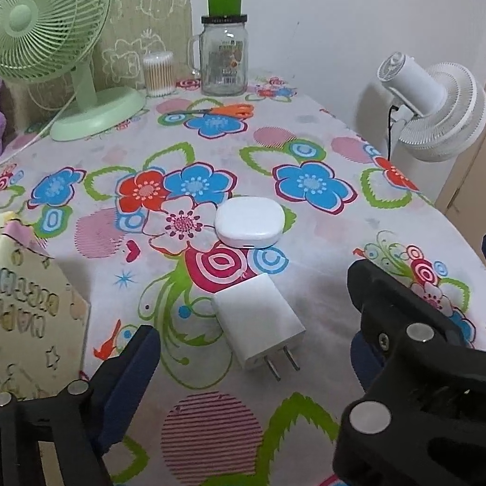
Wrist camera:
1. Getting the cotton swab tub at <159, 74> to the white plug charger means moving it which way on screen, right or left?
right
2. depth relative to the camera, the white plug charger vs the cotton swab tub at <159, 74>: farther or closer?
closer
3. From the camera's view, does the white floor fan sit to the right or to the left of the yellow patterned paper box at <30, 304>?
right
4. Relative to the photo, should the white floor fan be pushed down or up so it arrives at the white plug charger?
down
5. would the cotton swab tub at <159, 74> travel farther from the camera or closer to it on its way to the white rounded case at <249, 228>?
closer
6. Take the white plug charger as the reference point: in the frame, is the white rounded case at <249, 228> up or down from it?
up
